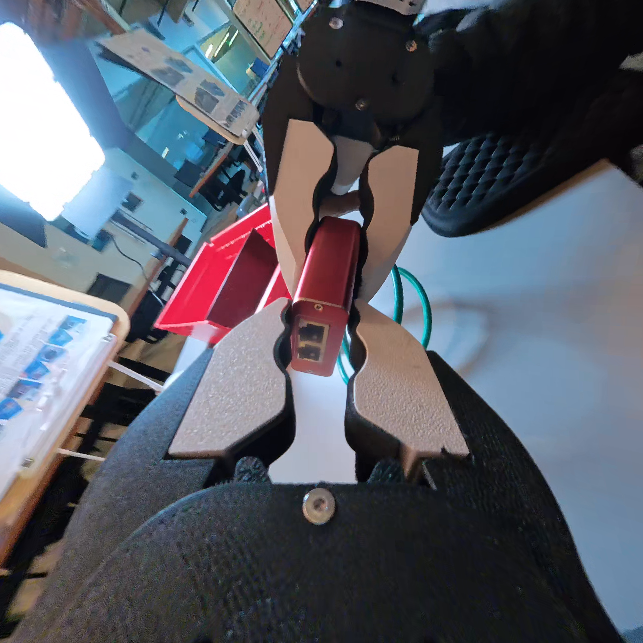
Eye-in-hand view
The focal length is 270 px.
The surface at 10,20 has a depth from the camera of 3269 millimeters.
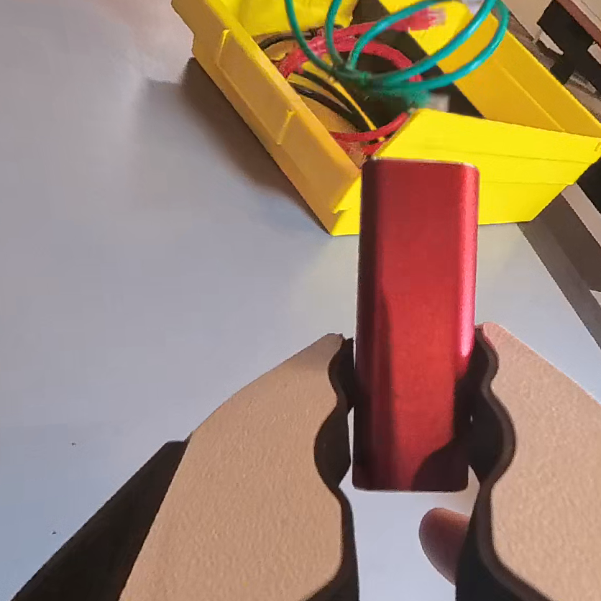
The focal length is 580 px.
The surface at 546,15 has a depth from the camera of 2146 millimeters.
